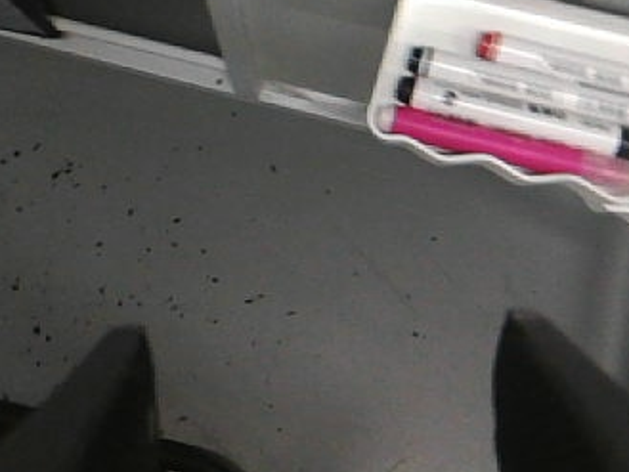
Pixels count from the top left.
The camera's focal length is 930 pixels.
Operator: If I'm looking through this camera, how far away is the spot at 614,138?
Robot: 44 centimeters.
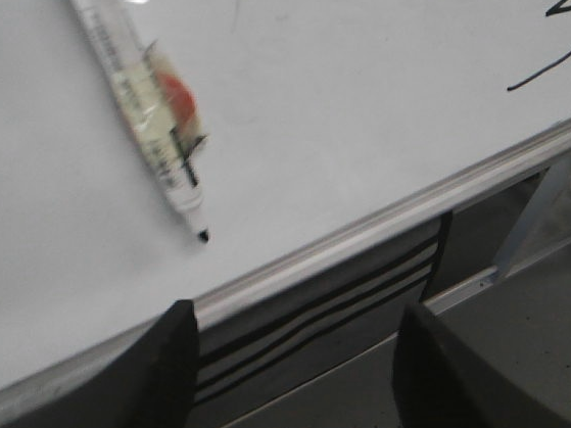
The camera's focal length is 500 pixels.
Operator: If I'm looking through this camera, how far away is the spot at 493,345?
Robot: 108 centimeters.
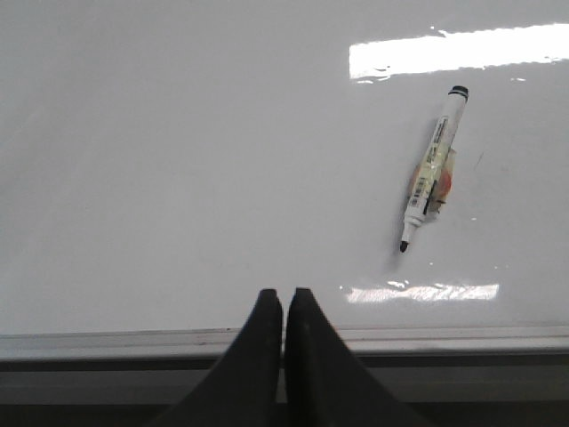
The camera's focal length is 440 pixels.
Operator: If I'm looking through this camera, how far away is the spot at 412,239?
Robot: 34 centimeters.
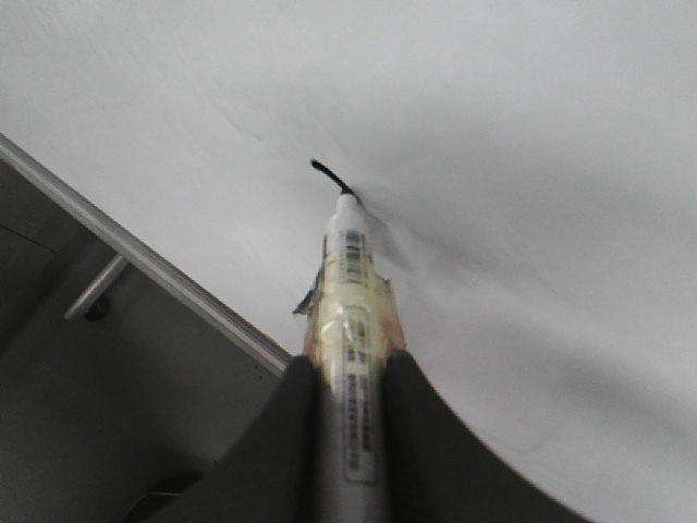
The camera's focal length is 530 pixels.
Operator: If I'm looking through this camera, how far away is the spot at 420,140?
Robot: 15 centimeters.
